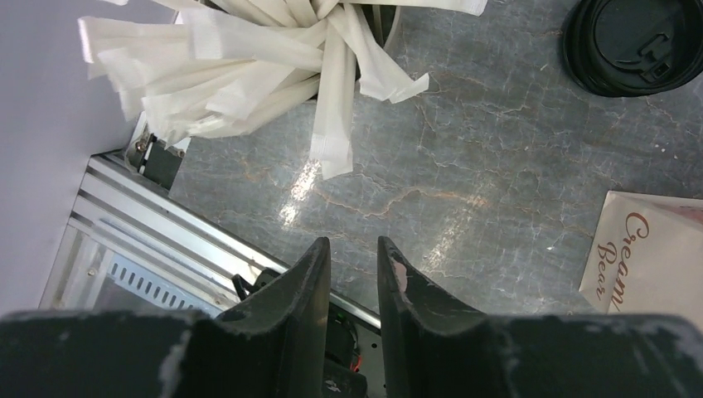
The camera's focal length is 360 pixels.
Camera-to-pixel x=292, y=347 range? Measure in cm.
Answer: 6.5 cm
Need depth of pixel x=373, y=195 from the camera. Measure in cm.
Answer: 36.2 cm
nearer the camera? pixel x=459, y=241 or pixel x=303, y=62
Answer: pixel x=303, y=62
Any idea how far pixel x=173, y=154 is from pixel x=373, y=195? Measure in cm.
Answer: 21.8 cm
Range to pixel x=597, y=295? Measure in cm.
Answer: 34.1 cm
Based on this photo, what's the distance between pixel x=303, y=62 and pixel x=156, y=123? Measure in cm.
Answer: 6.6 cm
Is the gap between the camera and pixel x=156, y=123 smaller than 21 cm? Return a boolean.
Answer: true
